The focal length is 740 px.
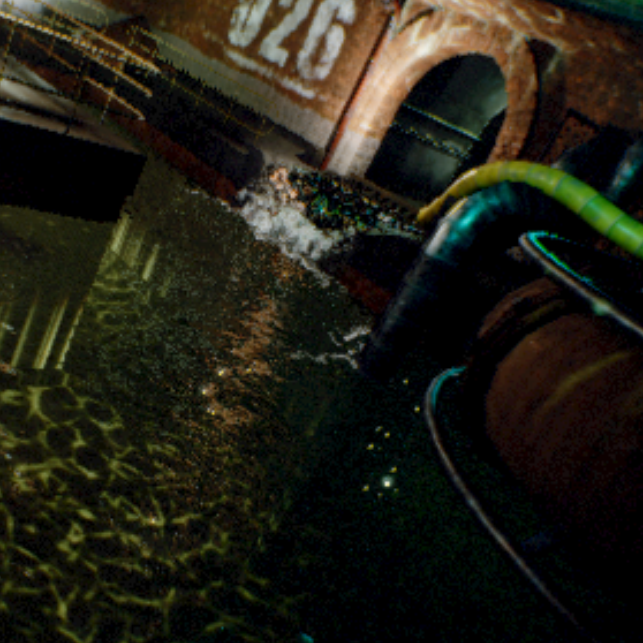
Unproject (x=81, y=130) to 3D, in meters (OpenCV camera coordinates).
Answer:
(-3.94, -3.11, 11.72)

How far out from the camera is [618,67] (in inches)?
573

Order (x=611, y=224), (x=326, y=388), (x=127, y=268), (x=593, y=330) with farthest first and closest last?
(x=127, y=268), (x=326, y=388), (x=611, y=224), (x=593, y=330)

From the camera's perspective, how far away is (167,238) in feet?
62.0

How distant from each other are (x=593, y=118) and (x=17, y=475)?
478 inches

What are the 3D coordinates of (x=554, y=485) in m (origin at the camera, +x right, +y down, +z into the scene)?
(0.99, 0.73, 3.40)

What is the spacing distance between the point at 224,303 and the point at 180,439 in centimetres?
393

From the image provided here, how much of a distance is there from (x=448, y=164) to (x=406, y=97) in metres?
3.42

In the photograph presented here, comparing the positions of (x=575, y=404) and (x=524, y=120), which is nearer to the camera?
(x=575, y=404)

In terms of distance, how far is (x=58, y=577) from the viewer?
10.1 m

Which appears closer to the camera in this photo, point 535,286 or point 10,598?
point 535,286

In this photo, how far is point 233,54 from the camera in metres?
21.0

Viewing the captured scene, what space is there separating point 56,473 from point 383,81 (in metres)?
11.6

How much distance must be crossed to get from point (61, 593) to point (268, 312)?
835cm

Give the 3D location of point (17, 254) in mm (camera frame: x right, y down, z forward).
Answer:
(-4923, -1069, 11334)

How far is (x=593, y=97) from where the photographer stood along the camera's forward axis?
1486 centimetres

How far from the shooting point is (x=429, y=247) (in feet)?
34.6

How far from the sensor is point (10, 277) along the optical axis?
11.5 metres

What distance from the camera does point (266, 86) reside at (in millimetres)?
20166

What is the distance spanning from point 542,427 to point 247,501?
11.0m

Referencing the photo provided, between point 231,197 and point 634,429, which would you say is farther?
point 231,197

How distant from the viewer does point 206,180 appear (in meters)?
18.1

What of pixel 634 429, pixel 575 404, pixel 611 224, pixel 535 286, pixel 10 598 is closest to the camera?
pixel 634 429
